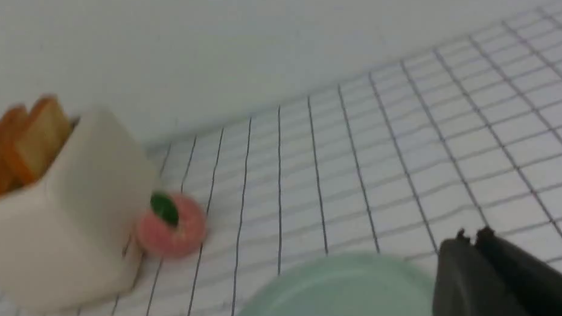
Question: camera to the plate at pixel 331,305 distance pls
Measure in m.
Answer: 0.468 m from the camera.

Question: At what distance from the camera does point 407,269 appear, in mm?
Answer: Roughly 452 mm.

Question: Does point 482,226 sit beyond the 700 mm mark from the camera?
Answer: No.

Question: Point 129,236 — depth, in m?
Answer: About 0.594 m.

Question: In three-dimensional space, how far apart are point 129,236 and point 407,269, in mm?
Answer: The distance is about 303 mm.

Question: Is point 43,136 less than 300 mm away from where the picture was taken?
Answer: No.

